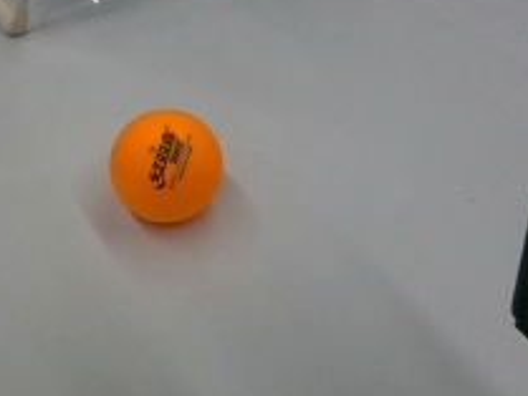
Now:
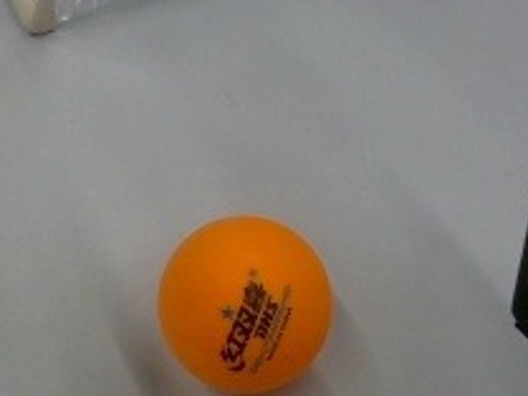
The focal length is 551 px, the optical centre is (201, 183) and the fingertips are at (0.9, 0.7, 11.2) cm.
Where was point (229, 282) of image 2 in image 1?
[153, 133]
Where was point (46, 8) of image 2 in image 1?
[22, 17]
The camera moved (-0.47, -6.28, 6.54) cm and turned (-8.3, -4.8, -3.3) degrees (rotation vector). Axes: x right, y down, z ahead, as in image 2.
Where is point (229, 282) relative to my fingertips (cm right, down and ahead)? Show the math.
Same point in image 1: (153, 133)
Lens distortion: small
Corrected for the turn = (153, 133) rotated by (8.3, 4.8, 3.3) degrees = (204, 50)
Parallax in y = 50 − 282 = -232 px
Pixels from centre = 50 − 183 = -133 px
Depth = (focal length × move down − pixels from centre × move ahead) ÷ parallax = (551 × (-6.28) − (-133) × 6.54) ÷ (-232) = (-3460.28 − (-869.82)) ÷ (-232) = -2590.46 ÷ (-232) = 11.2 cm
Right of the camera = (x − centre x) × depth ÷ focal length = (229 − 201) × 11.2 ÷ 551 = 0.6 cm
Down from the camera = (y − centre y) × depth ÷ focal length = (282 − 183) × 11.2 ÷ 551 = 2.0 cm
From the fingertips = (right, down, depth) − fingertips = (0.6, 2.0, 11.2) − (0.9, 0.7, 11.2) = (-0.3, 1.3, 0.0) cm
Is that point where the fingertips would close? maybe
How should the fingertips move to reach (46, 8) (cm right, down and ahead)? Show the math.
Same point in image 1: (22, 17)
Lens distortion: small
Corrected for the turn = (22, 17) rotated by (8.3, 4.8, 3.3) degrees = (76, -79)
Parallax in y = -79 − 8 = -87 px
Pixels from centre = -79 − 183 = -262 px
Depth = (focal length × move down − pixels from centre × move ahead) ÷ parallax = (551 × (-6.28) − (-262) × 6.54) ÷ (-87) = (-3460.28 − (-1713.48)) ÷ (-87) = -1746.8 ÷ (-87) = 20.1 cm
Right of the camera = (x − centre x) × depth ÷ focal length = (46 − 201) × 20.1 ÷ 551 = -5.7 cm
Down from the camera = (y − centre y) × depth ÷ focal length = (8 − 183) × 20.1 ÷ 551 = -6.4 cm
From the fingertips = (right, down, depth) − fingertips = (-5.7, -6.4, 20.1) − (0.9, 0.7, 11.2) = (-6.6, -7.1, 8.9) cm
Is that point where the fingertips would close? no
